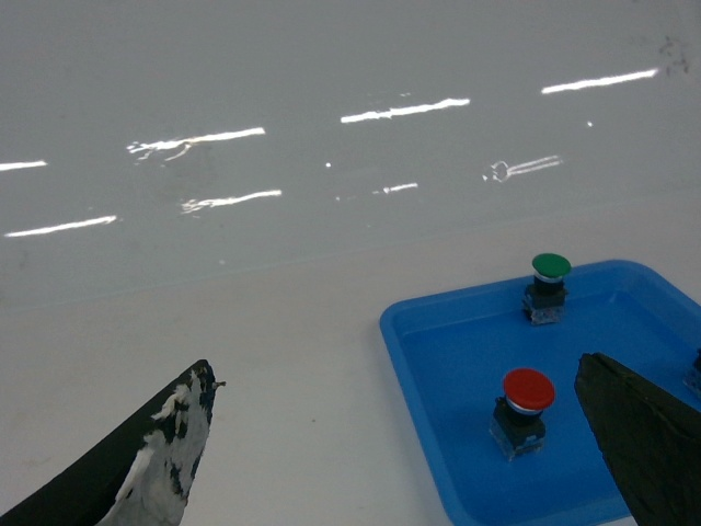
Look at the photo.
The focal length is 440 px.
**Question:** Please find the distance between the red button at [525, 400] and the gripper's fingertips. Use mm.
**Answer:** around 263 millimeters

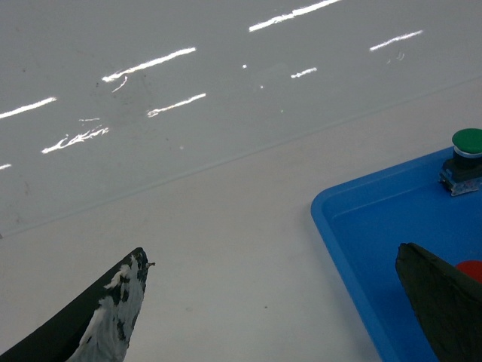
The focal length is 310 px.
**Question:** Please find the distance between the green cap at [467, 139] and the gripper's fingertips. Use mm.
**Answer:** around 323 millimeters

